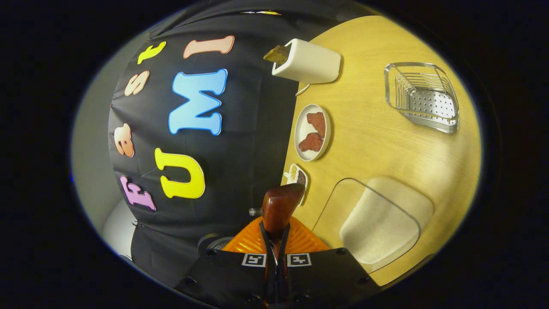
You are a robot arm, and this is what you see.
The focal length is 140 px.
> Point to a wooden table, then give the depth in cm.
(377, 141), 23.0 centimetres
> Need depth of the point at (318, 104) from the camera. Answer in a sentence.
The camera is separated from the point at (318, 104) by 44.7 centimetres.
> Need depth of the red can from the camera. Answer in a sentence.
I'd need a view that shows the red can, and this one doesn't.
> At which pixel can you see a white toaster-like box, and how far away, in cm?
(306, 62), 26.3 centimetres
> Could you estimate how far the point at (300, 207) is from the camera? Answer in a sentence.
The point at (300, 207) appears at a camera distance of 55.0 centimetres.
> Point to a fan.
The camera can't see the fan from here.
